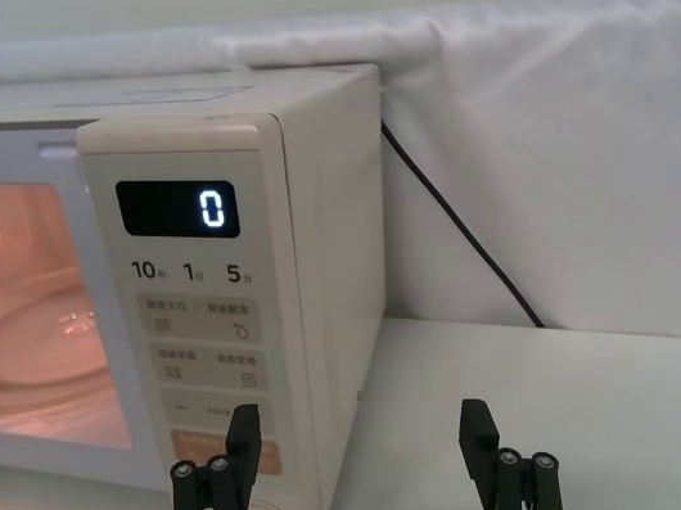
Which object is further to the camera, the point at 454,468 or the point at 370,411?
the point at 370,411

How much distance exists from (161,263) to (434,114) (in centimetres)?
30.2

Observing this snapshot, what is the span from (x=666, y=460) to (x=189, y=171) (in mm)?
361

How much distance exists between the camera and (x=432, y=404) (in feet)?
1.36

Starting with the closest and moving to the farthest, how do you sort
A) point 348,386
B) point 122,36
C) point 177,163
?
point 177,163 < point 348,386 < point 122,36

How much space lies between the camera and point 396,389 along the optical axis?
0.43 m

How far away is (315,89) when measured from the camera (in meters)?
0.27

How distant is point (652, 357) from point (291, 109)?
408 millimetres

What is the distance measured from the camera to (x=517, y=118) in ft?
1.39

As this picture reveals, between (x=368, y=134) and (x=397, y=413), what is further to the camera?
(x=397, y=413)

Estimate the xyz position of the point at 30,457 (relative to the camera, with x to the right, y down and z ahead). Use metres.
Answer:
(-0.209, 0.137, 0.337)

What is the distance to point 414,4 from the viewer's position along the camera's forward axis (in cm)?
51.3

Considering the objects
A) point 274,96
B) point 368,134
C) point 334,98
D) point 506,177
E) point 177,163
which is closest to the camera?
point 177,163

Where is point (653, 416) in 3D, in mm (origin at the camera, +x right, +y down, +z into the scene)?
(236, 122, 382)

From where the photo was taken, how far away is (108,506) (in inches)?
13.03

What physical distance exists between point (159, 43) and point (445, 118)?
0.896ft

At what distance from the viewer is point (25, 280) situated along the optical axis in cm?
53.3

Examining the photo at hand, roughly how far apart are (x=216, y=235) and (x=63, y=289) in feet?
1.28

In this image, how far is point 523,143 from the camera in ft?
1.41

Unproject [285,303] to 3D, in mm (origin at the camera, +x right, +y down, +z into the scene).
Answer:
(-23, 21, 216)

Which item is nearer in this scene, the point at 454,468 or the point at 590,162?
the point at 454,468

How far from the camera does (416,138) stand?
17.84 inches

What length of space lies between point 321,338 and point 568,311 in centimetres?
32.1
